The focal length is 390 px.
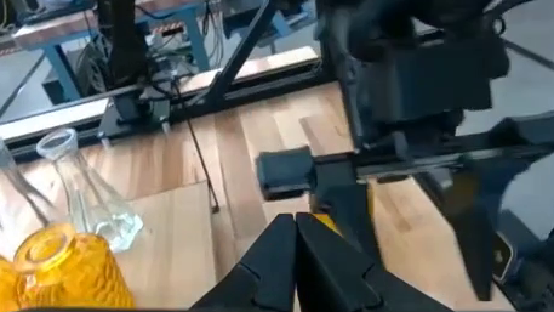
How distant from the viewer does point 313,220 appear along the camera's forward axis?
9.9 centimetres

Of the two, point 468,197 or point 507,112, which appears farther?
point 507,112

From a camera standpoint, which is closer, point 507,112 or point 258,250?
point 258,250

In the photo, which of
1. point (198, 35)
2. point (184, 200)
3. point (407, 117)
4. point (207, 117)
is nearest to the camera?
point (407, 117)

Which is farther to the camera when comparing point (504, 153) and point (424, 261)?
point (424, 261)

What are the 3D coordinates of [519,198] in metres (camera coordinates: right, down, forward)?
(0.929, 0.164, 1.529)

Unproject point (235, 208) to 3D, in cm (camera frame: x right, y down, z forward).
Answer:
(-5.2, 6.5, 48.7)

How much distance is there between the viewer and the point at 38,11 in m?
1.661

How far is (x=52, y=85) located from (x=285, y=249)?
2337mm

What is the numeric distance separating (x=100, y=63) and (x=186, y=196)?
1.014 ft

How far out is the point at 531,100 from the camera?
2058 millimetres

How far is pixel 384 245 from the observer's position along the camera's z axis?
40.4 cm

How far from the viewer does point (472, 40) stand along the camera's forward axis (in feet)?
0.604

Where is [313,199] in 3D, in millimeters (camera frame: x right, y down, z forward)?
(21, 26, 234)

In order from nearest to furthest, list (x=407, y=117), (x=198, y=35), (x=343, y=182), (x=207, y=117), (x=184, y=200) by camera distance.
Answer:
(x=407, y=117), (x=343, y=182), (x=184, y=200), (x=207, y=117), (x=198, y=35)

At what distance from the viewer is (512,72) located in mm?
2302

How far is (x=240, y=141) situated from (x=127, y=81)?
8.32 inches

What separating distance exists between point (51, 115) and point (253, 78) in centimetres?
42.9

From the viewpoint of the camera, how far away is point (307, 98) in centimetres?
66.9

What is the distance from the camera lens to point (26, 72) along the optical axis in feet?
12.393

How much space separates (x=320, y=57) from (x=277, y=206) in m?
0.324

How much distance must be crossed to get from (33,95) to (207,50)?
7.477 feet

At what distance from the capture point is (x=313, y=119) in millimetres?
618
